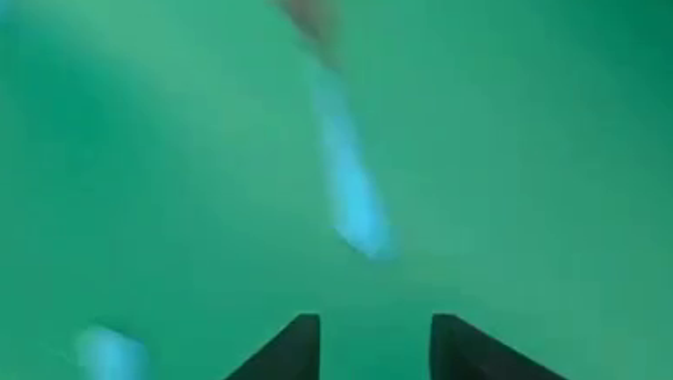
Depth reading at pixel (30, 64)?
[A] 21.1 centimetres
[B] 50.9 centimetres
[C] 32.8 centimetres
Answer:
[C]
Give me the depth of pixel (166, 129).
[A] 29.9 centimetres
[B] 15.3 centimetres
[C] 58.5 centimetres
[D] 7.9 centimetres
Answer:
[A]
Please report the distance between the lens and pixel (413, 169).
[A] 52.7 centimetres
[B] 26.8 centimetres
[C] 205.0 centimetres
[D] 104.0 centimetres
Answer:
[B]
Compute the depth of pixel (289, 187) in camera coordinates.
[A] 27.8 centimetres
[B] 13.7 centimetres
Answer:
[A]
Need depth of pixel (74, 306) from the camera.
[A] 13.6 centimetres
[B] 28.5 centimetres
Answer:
[B]
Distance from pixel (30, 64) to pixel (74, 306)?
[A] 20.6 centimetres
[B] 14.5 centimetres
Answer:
[B]
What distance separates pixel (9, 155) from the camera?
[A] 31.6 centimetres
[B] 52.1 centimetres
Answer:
[A]
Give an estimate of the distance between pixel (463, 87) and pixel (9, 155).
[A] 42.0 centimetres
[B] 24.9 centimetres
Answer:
[B]
